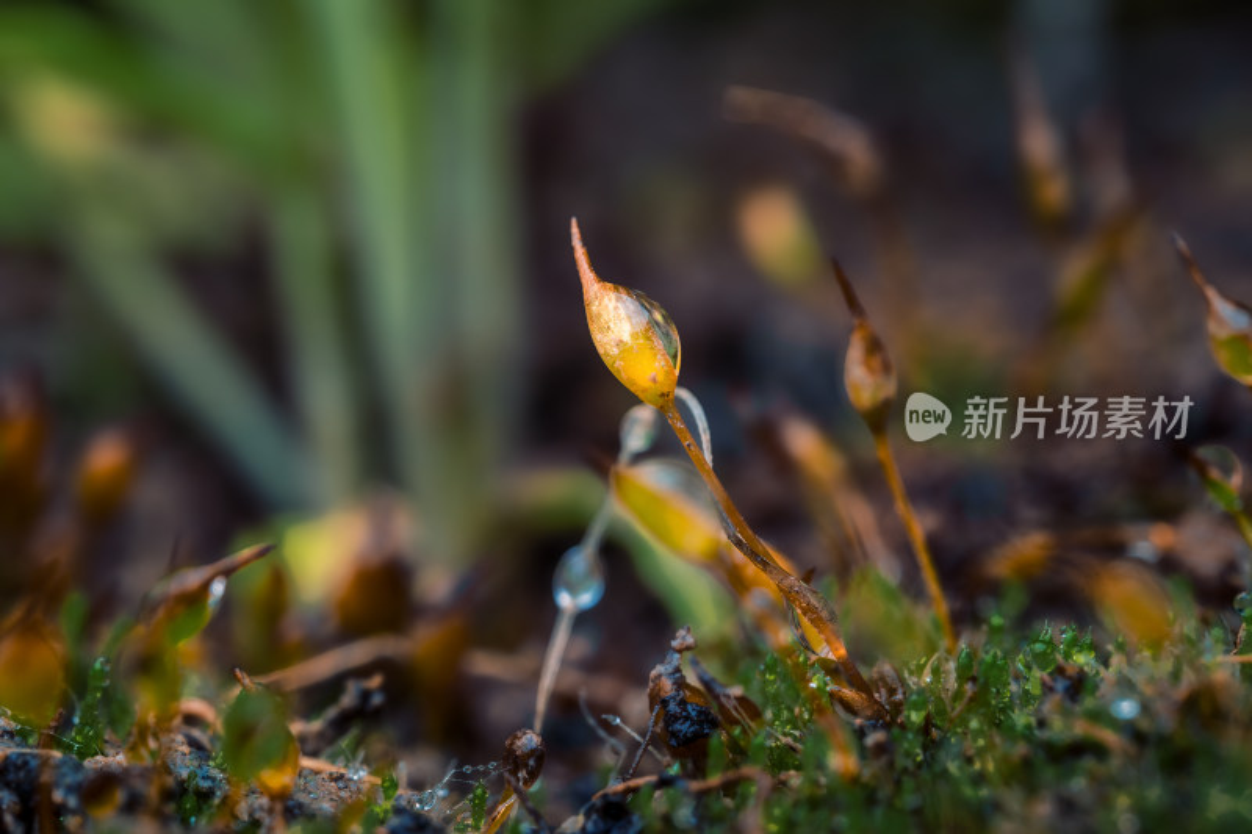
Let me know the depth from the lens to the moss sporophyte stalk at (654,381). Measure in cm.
2.3 cm

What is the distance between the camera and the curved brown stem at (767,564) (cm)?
2.3 cm

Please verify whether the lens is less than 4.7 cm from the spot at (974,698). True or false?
true

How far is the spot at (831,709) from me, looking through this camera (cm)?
2.3 cm

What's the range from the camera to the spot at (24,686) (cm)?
2.5 cm

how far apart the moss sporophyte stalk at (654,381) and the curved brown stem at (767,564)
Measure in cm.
0.4 cm

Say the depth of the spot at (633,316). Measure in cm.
2.3 cm

